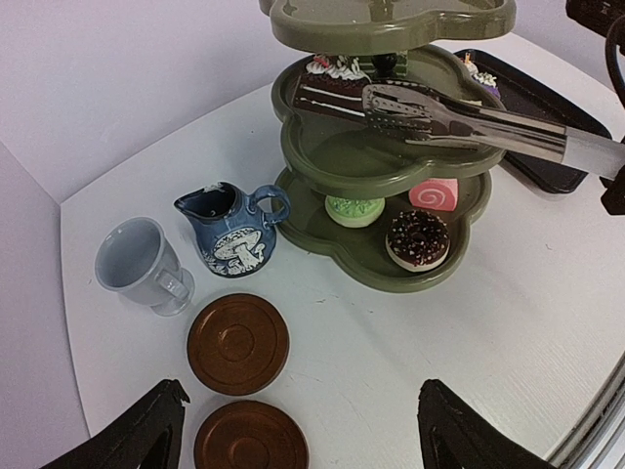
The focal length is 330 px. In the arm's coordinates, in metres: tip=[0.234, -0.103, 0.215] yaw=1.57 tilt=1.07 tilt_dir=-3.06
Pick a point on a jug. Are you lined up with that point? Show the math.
Jug: pixel (235, 232)
Where the gripper would land if lowered straight down: (338, 424)
Gap right in the image ≈ -0.093 m
Gap up in the image ≈ 0.180 m
Image right, in the arm's axes = (cos(yaw), sin(yaw)) = (cos(1.57), sin(1.57)) = (0.001, 1.000)
Image up, in the arm's axes = (-sin(yaw), cos(yaw)) = (-1.000, 0.001)
Move = gap right × image right + gap up × image up = -0.093 × (0.001, 1.000) + 0.180 × (-1.000, 0.001) = (-0.180, -0.093) m
Target = tip + move = (0.234, -0.103) + (-0.180, -0.093) = (0.054, -0.196) m
Length of the move = √((-0.180)² + (-0.093)²) = 0.203 m
Lined up (within 0.02 m)? 0.203 ≥ 0.02, so no
